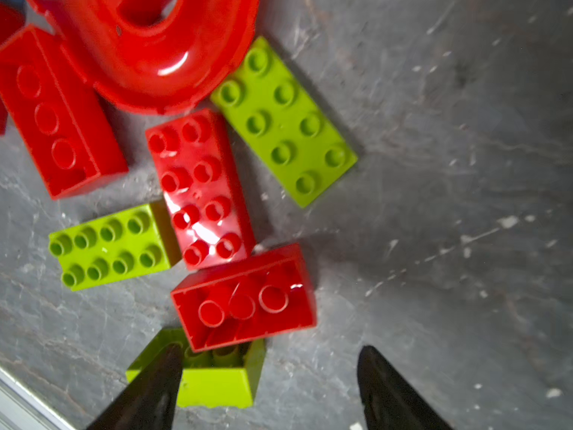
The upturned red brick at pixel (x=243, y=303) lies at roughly 119 mm from the camera.
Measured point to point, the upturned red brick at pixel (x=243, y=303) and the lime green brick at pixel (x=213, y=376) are 37 mm apart.
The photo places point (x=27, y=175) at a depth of 140 mm.
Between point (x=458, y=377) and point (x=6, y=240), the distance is 277 mm.
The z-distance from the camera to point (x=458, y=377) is 136 mm.
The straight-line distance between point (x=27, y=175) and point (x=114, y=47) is 94 mm.
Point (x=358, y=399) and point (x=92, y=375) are 176 mm apart.
